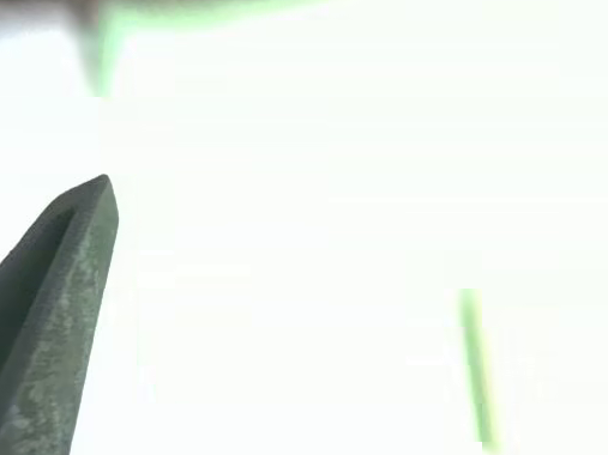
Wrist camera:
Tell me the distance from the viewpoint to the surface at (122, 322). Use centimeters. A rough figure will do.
About 31 centimetres.
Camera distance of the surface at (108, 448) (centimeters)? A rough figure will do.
The camera is 31 centimetres from the surface at (108, 448).
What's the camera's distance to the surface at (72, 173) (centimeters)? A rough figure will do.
The depth is 31 centimetres.
